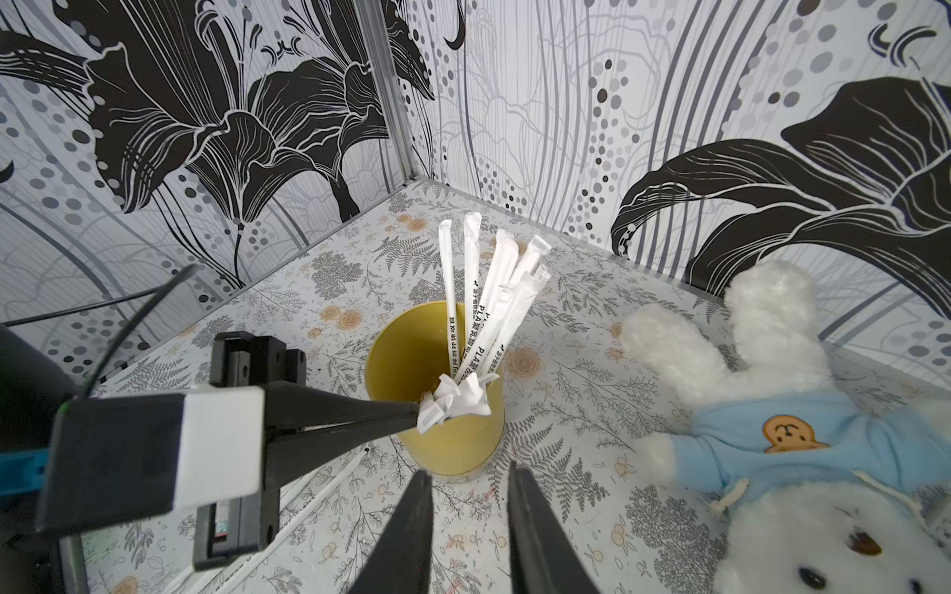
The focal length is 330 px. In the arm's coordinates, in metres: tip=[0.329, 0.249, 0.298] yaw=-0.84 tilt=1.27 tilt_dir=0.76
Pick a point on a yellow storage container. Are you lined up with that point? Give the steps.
Yellow storage container: at (447, 441)
Spot straight below the gripper: below the picture
Offset right in the picture ≈ -0.036 m
Offset up in the picture ≈ 0.084 m
Picture right, in the arm's axes = (cos(yaw), sin(yaw)) = (cos(-0.84), sin(-0.84)) = (0.667, -0.745)
Picture up, in the arm's axes = (-sin(yaw), cos(yaw)) = (0.745, 0.667)
Move = offset right × picture right + offset up × picture up = -0.036 × (0.667, -0.745) + 0.084 × (0.745, 0.667) = (0.039, 0.083) m
New position = tip + move = (0.329, 0.249) + (0.039, 0.083) = (0.368, 0.332) m
Distance to move = √(0.039² + 0.083²) = 0.092 m
Lined up (within 0.02 m)? 0.092 ≥ 0.02, so no
